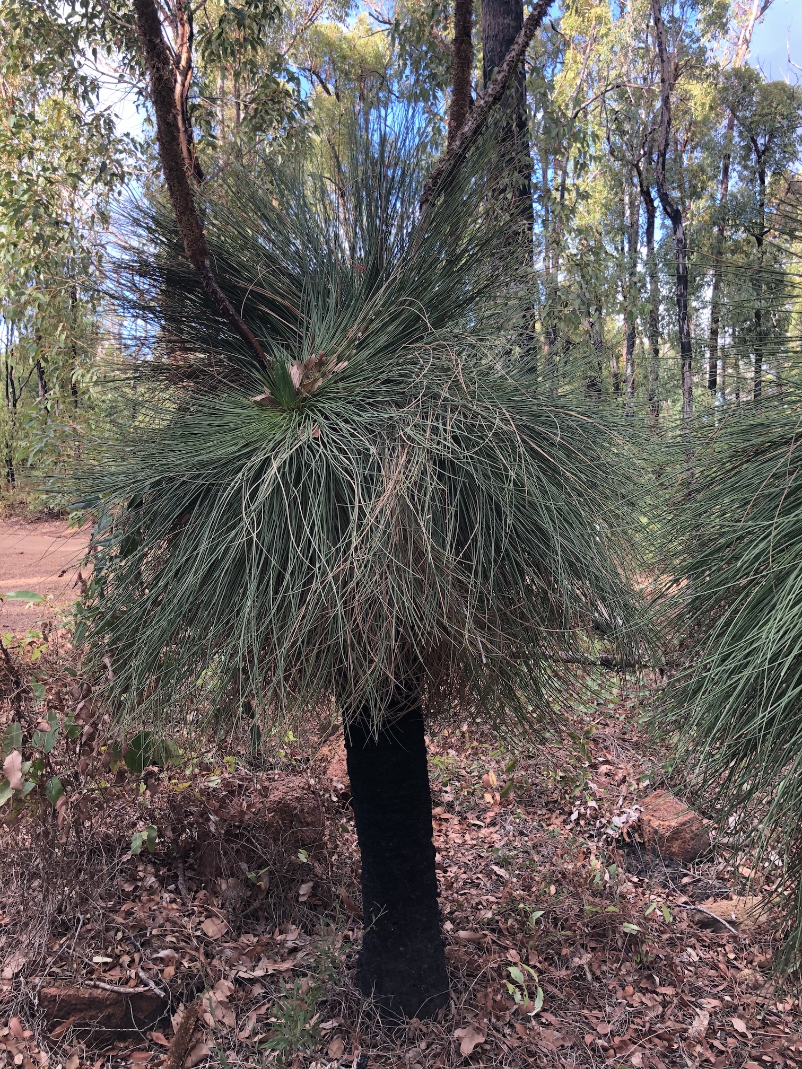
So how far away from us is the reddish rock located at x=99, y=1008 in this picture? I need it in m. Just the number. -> 2.536
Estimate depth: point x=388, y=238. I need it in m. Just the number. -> 2.264
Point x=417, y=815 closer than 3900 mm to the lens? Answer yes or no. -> Yes
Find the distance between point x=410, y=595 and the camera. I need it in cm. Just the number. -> 190.9
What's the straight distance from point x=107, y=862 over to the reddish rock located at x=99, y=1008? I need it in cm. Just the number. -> 41.5
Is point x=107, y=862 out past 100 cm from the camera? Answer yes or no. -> Yes
